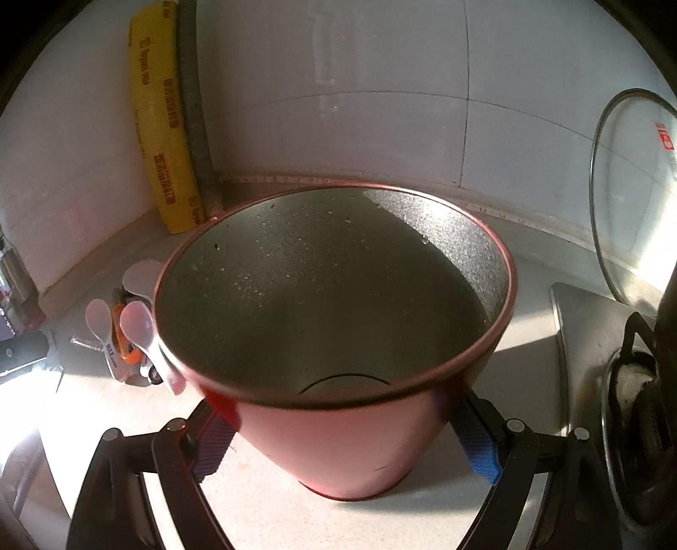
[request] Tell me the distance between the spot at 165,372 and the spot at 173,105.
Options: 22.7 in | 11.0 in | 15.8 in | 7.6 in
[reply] 15.8 in
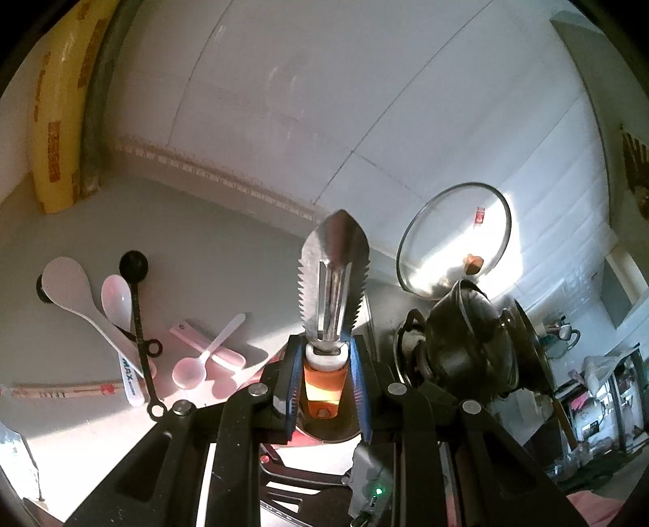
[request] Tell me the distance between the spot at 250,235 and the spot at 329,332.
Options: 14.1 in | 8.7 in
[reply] 14.1 in
